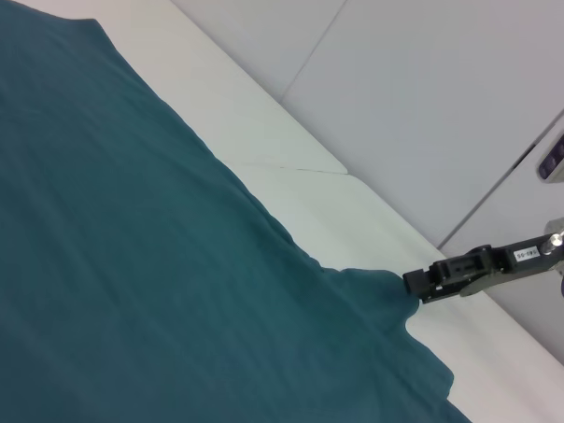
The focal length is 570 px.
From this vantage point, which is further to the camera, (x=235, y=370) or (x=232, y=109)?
(x=232, y=109)

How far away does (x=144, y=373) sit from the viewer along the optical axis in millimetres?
313

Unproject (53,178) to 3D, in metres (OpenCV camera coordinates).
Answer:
(-0.164, -0.023, 0.409)

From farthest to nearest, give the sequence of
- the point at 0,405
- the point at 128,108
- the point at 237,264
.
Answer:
the point at 128,108 > the point at 237,264 > the point at 0,405

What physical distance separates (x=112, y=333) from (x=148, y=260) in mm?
83

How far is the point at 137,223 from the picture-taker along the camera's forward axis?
42.6 cm

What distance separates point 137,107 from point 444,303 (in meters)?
0.415

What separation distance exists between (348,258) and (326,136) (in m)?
0.376

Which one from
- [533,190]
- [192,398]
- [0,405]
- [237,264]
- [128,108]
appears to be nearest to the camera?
[0,405]

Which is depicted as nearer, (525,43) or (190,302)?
(190,302)

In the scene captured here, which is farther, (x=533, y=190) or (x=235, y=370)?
(x=533, y=190)

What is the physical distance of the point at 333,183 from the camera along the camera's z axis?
2.650ft

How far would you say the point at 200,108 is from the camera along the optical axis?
2.357ft

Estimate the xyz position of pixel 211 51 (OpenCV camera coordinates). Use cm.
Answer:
(-12.2, -27.8, 99.3)

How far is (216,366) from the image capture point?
1.153 ft

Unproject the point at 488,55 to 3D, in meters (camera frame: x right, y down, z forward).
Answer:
(0.288, -0.218, 0.808)

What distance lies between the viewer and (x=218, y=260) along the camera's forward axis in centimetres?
45.2

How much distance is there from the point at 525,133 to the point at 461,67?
0.131 meters

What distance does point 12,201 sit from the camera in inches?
14.27

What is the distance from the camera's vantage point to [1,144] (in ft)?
1.330

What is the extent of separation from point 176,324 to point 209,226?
13.9 cm

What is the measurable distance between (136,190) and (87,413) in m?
0.227

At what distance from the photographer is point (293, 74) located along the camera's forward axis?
0.981 meters
